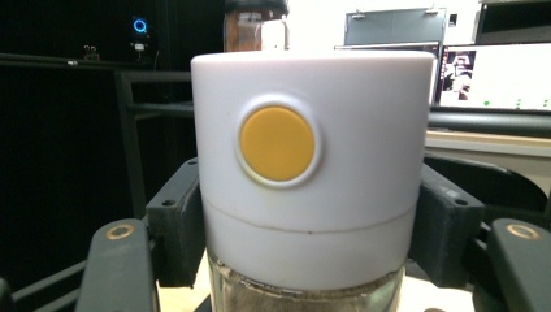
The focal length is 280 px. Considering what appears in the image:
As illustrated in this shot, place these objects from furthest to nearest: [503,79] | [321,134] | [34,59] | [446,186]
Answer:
1. [503,79]
2. [34,59]
3. [446,186]
4. [321,134]

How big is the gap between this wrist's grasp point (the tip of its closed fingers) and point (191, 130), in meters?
1.613

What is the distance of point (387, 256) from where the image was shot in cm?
7.0

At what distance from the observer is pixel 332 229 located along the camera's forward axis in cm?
6.3

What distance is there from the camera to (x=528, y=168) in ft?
4.167

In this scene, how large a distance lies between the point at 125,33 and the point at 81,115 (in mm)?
462

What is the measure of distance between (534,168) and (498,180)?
2.100ft

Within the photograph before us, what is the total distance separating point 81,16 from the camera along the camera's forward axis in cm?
117.0

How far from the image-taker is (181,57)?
1.492 metres

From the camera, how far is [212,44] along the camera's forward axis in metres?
1.578

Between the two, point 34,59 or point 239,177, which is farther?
point 34,59

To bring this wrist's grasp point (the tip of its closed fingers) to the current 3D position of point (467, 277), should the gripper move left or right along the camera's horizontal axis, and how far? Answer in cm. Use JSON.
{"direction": "right", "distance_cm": 4.2}

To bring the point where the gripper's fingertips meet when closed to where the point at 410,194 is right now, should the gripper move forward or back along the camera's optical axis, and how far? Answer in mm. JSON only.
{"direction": "back", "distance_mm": 43}

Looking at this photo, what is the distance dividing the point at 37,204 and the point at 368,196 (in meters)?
1.398

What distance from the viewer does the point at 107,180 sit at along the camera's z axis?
1341 mm

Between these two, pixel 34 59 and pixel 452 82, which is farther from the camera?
pixel 452 82

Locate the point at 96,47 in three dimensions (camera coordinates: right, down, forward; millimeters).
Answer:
(-792, -480, 1243)

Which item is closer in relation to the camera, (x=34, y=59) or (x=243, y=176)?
(x=243, y=176)

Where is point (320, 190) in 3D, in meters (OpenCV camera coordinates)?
(0.010, 0.007, 0.060)

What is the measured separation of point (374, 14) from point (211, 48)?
2.954m

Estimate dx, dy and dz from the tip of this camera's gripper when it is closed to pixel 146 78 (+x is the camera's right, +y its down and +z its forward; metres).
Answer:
(-0.147, -0.089, 0.188)

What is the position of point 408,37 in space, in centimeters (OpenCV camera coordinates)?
(167.3, -149.1, 352.9)

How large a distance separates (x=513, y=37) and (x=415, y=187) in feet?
13.803

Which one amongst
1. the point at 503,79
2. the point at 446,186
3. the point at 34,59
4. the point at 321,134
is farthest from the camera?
the point at 503,79

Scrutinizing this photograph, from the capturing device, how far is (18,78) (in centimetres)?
99.0

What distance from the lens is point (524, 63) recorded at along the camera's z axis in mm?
1395

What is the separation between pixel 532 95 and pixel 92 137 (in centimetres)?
212.9
